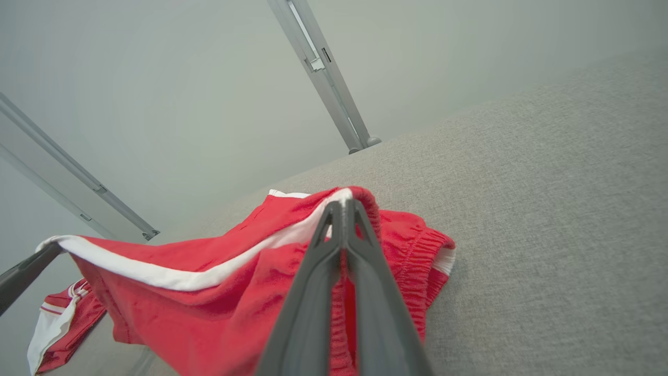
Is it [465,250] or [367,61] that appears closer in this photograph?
[465,250]

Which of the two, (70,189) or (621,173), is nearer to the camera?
(621,173)

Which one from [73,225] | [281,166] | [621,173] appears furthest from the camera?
[73,225]

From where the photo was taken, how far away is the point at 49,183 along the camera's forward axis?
879mm

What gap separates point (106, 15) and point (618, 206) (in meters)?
0.997

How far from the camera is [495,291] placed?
0.160m

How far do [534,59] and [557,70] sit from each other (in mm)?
59

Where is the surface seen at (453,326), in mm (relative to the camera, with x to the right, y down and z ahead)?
(73, 86, 157)

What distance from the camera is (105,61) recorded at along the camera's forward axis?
692 millimetres

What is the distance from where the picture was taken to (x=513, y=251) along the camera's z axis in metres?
0.173

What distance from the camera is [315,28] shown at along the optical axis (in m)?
0.582

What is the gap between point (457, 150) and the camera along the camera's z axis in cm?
28.7

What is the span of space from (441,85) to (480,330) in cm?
59.6

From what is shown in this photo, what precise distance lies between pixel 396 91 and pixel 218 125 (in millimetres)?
518

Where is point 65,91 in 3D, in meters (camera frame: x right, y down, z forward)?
(-0.839, -0.301, 0.760)

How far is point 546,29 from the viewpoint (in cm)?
51.2

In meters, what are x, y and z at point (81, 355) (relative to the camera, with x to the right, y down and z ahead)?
(-0.365, 0.243, 0.349)

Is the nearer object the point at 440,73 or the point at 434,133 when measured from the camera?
the point at 434,133

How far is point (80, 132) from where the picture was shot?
0.857 m

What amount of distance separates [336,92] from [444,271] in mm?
581

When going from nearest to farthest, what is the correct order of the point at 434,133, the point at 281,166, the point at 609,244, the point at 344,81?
1. the point at 609,244
2. the point at 434,133
3. the point at 344,81
4. the point at 281,166

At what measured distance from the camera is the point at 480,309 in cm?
15.7

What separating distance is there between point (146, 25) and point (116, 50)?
0.433 feet
